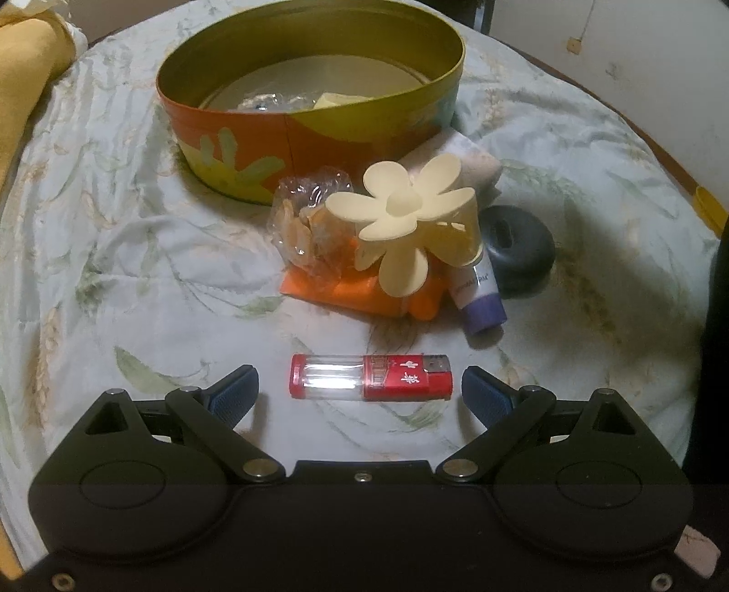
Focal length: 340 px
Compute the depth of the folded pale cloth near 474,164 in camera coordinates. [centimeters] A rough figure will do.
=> 22 centimeters
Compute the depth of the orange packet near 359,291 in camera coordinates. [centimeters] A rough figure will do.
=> 19 centimeters
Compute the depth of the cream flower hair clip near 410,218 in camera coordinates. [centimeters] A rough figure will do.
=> 16 centimeters
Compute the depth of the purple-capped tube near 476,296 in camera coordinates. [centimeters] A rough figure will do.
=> 18 centimeters
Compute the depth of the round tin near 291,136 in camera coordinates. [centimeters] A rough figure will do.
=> 18 centimeters
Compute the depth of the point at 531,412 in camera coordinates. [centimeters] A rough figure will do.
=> 8 centimeters
